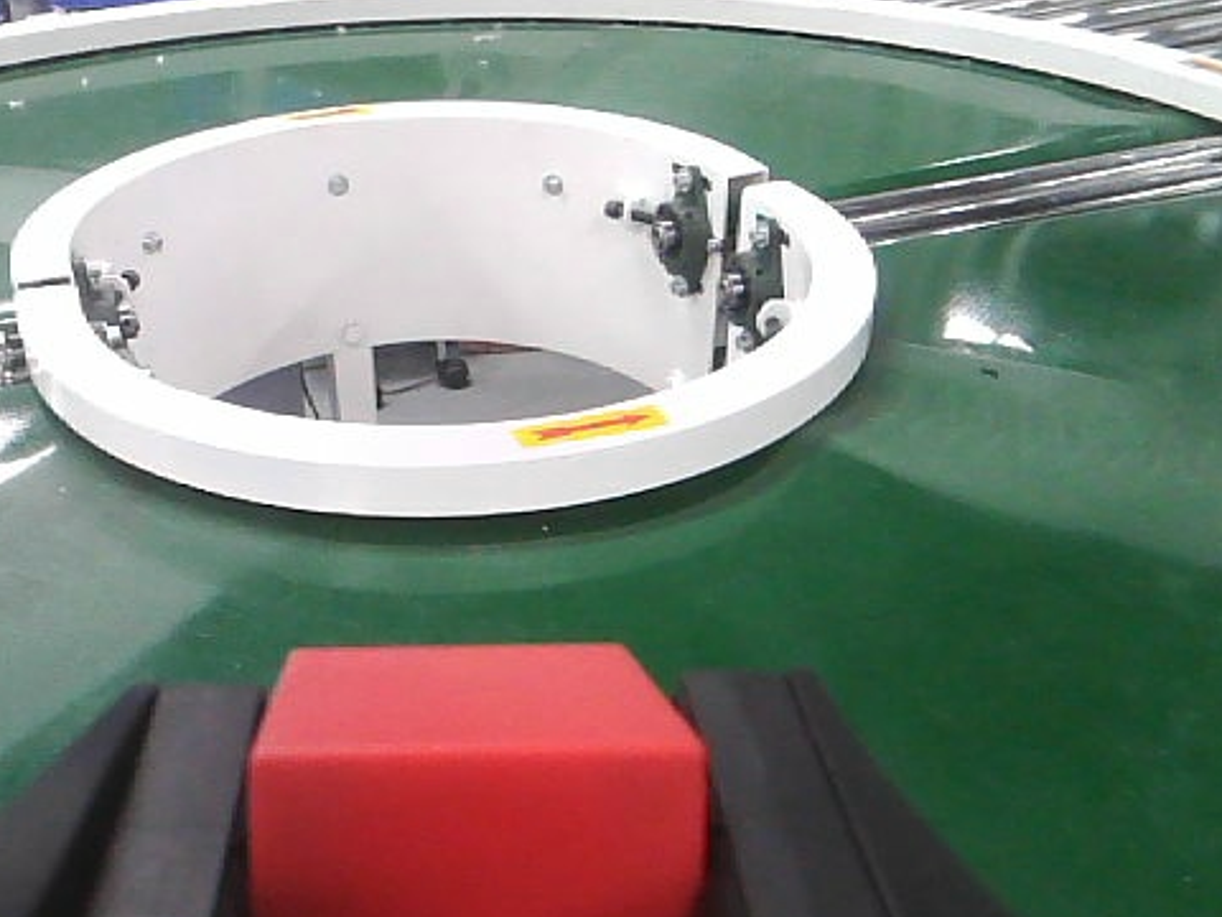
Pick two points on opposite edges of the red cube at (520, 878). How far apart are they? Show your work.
Real span ≈ 3.6 cm
Opposite edges: (250, 878), (706, 878)
Span in pixels = 706 - 250 = 456 px
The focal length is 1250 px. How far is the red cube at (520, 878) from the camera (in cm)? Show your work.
Depth = focal length × real span / span in pixels = 1250 × 3.6 / 456 = 9.9 cm
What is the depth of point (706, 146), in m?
1.035
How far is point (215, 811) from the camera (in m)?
0.097
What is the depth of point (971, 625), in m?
0.567
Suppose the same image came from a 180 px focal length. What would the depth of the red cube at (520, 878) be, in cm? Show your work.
Depth = focal length × real span / span in pixels = 180 × 3.6 / 456 = 1.4 cm
